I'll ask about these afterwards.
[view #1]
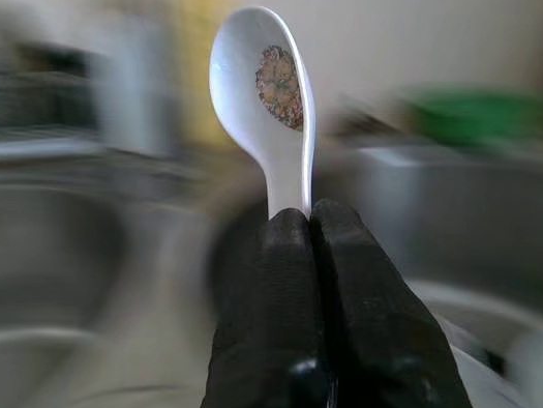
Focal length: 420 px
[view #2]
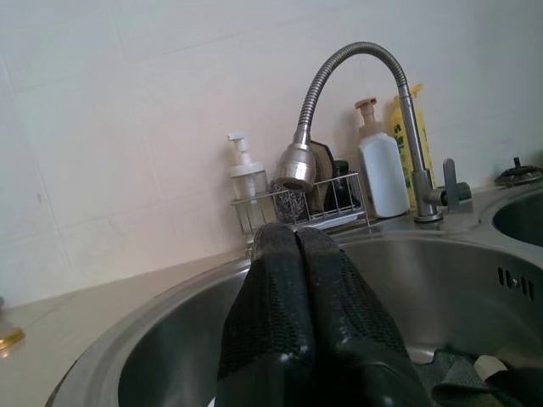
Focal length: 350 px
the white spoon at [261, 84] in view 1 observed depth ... 6 in.
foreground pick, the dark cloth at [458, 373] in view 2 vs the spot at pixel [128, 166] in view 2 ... The dark cloth at [458, 373] in view 2.
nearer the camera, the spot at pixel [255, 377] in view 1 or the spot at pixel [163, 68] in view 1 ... The spot at pixel [255, 377] in view 1.
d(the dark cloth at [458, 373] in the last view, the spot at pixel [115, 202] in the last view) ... 20 in.
